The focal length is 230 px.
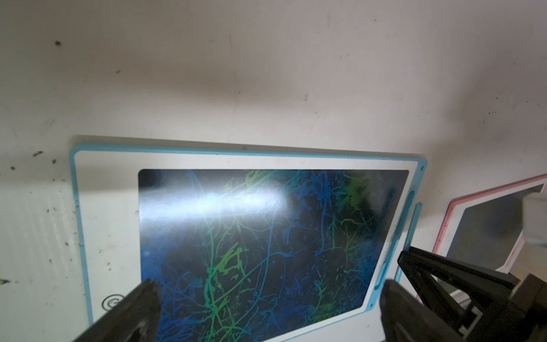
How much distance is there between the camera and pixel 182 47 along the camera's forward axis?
0.12 metres

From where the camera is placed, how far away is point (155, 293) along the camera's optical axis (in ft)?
0.31

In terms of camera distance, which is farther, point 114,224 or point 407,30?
point 407,30

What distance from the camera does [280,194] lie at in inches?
6.82

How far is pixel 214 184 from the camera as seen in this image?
0.486ft

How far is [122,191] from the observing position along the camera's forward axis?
0.416ft

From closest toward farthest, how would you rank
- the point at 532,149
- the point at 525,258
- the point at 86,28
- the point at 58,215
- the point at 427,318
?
the point at 427,318
the point at 86,28
the point at 58,215
the point at 532,149
the point at 525,258

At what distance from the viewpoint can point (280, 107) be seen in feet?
0.49

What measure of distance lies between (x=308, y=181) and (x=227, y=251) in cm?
8.0

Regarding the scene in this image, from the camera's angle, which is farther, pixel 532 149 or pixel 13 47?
pixel 532 149

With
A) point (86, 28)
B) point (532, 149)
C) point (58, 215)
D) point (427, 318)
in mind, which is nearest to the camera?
point (427, 318)

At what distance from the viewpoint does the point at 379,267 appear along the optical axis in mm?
272

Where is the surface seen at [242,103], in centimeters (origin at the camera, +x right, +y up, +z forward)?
(-1.9, 4.0, 13.9)

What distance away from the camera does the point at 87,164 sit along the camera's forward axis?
4.53 inches

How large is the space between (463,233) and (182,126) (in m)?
0.40

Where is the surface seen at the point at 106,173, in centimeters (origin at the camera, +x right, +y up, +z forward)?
(-9.1, -0.1, 12.0)

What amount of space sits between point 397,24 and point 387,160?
0.341ft

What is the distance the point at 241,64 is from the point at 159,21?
0.148 ft

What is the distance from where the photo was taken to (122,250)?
138 millimetres

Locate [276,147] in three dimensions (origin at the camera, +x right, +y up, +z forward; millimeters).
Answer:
(2, 16, 160)

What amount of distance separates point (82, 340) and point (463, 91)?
0.32 m

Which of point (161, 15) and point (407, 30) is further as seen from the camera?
point (407, 30)

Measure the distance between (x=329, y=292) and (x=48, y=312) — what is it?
229mm
